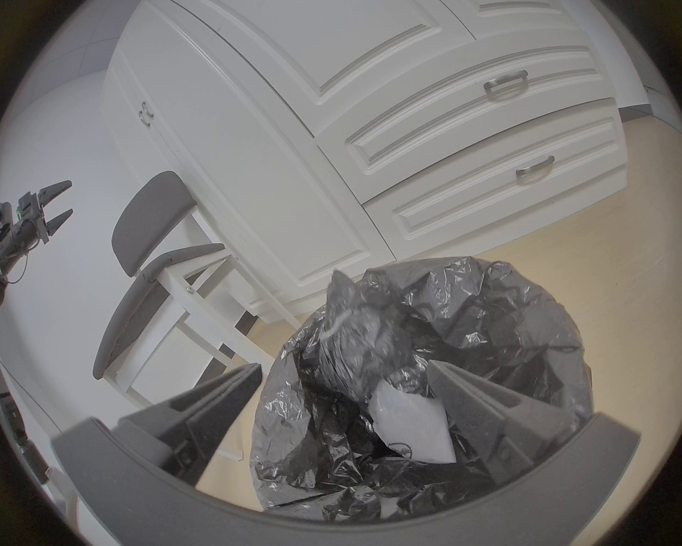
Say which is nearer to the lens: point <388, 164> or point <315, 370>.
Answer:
When point <388, 164> and point <315, 370> are compared by distance to the camera, the closer is point <315, 370>.
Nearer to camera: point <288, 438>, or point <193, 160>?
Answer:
Out of point <288, 438> and point <193, 160>, closest to the camera is point <288, 438>.
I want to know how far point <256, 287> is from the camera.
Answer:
Seen from the camera, point <256, 287> lies at a depth of 61.3 cm.
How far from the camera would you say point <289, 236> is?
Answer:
The image puts point <289, 236> at a depth of 53.0 cm.
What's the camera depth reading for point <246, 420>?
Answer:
The distance from the camera to point <246, 420> is 45.5 cm.
